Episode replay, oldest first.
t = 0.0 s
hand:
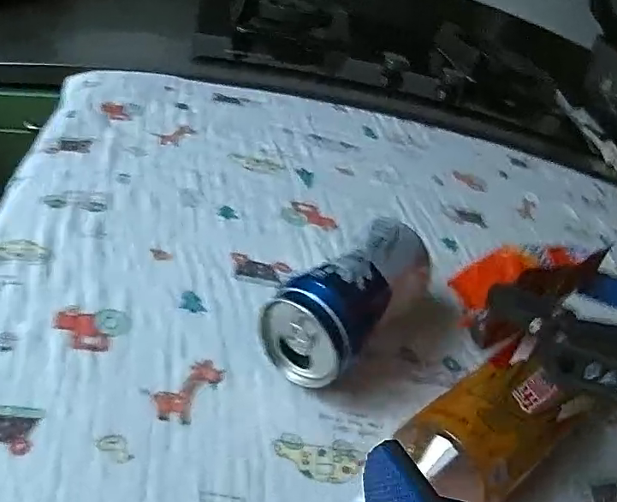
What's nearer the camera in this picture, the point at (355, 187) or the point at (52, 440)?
point at (52, 440)
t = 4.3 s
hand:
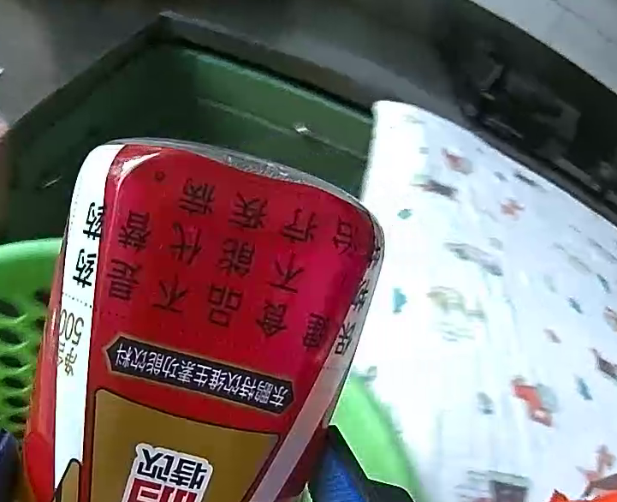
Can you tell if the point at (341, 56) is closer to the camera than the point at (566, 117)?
yes
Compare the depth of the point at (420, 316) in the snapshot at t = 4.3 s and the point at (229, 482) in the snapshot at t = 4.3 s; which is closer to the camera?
point at (229, 482) in the snapshot at t = 4.3 s
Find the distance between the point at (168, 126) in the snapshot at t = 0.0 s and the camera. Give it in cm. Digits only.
49.2
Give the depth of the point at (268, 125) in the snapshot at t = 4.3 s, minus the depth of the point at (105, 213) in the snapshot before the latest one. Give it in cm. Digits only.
33.3
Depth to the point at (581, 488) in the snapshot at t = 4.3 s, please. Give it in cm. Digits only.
27.7
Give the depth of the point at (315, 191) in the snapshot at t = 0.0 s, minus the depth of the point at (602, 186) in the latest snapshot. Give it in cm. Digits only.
-36.1
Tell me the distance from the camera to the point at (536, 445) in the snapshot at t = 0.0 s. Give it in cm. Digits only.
24.3
